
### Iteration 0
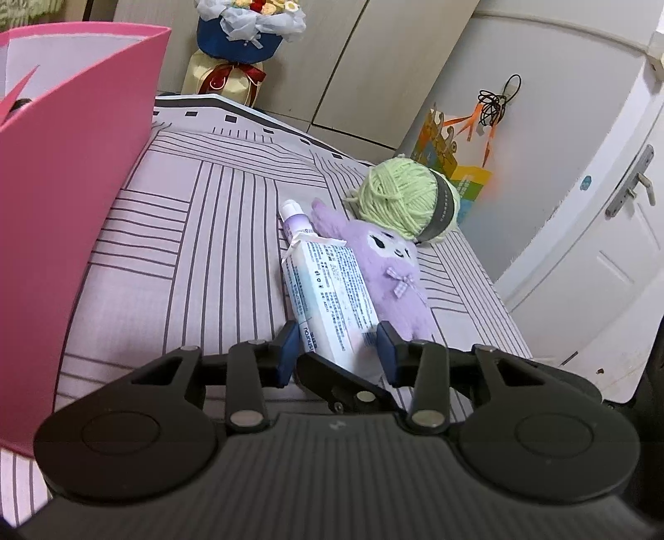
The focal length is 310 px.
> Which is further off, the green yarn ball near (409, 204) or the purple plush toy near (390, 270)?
Between the green yarn ball near (409, 204) and the purple plush toy near (390, 270), the one lying at greater depth is the green yarn ball.
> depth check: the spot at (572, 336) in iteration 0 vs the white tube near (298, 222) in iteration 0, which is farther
Between the spot at (572, 336) in iteration 0 and the white tube near (298, 222) in iteration 0, the object deeper in the scene is the spot at (572, 336) in iteration 0.
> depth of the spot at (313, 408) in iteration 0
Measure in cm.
The spot at (313, 408) in iteration 0 is at a depth of 14.7 cm.

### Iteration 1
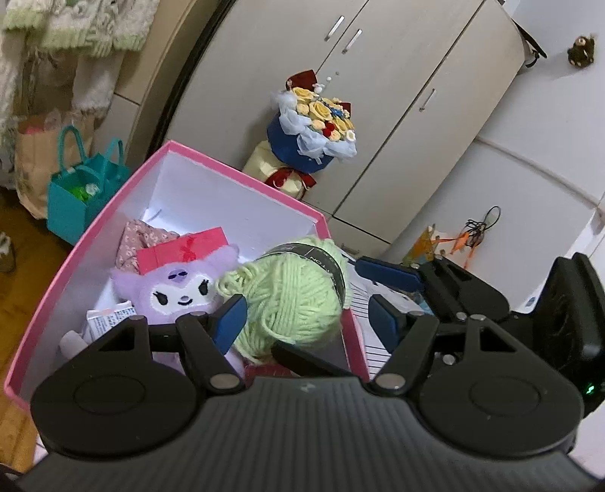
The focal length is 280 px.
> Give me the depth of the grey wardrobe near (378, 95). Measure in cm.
Looking through the camera, the grey wardrobe near (378, 95) is about 88.1 cm away.
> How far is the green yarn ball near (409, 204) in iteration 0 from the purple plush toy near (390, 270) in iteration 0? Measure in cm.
The segment joining the green yarn ball near (409, 204) in iteration 0 and the purple plush toy near (390, 270) in iteration 0 has a length of 7.4 cm.
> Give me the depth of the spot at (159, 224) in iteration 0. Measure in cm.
The distance between the lens and the spot at (159, 224) in iteration 0 is 19.1 cm.
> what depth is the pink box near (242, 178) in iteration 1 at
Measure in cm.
The pink box near (242, 178) in iteration 1 sits 30.9 cm from the camera.
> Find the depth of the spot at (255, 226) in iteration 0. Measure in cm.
The spot at (255, 226) in iteration 0 appears at a camera distance of 23.3 cm.
